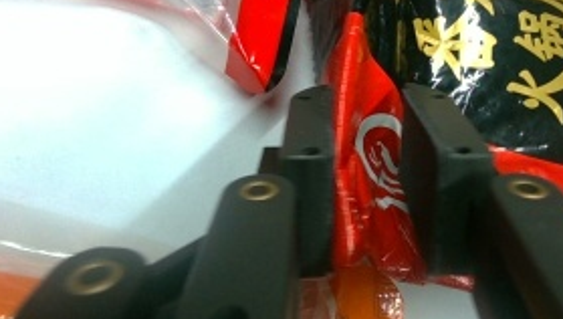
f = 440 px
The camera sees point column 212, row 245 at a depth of 5.3cm.
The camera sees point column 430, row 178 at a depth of 6.7cm.
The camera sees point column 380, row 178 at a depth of 8.1cm.
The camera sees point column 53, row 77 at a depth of 10.4cm.
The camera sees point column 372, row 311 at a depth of 9.3cm.
